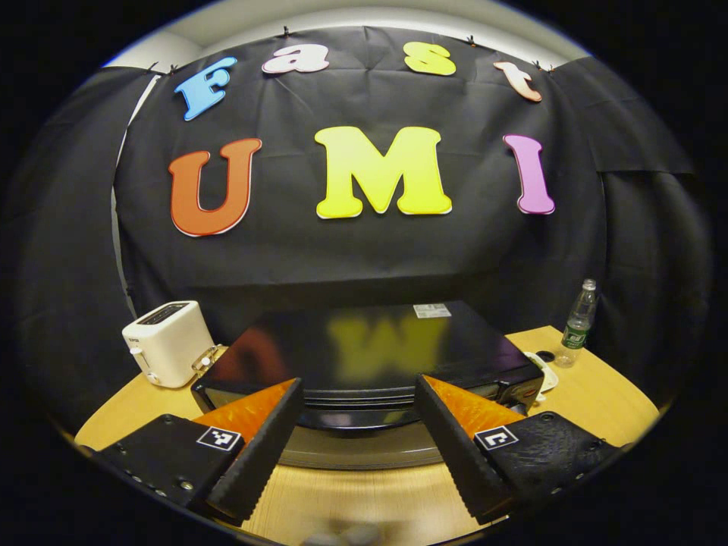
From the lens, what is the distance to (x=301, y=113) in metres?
0.474

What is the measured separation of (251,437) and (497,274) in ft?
2.070

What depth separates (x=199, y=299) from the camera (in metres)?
0.513

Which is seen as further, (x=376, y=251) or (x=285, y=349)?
(x=376, y=251)

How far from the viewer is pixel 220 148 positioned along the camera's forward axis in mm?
469

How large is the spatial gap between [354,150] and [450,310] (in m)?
0.449

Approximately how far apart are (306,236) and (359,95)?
1.505 feet

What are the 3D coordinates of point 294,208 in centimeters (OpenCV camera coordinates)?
(-15.4, -16.3, 50.6)

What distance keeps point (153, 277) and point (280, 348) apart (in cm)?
59.1

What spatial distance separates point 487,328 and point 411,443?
0.526 ft

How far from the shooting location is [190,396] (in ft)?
0.988

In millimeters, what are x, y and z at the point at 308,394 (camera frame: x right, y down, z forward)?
(-41, 102, 154)

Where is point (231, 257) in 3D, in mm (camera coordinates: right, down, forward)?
(-310, -43, 506)

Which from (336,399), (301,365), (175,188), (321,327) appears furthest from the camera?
(175,188)

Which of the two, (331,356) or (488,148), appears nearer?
(331,356)

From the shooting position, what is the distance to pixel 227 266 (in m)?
0.508

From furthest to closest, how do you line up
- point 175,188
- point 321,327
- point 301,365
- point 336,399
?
point 175,188 > point 321,327 > point 301,365 > point 336,399

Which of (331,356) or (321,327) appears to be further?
(321,327)

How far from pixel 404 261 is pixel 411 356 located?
355mm

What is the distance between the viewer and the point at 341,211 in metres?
0.514

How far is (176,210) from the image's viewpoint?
473 mm

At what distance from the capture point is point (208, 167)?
0.473 meters

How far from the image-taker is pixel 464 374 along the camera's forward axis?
0.165 m
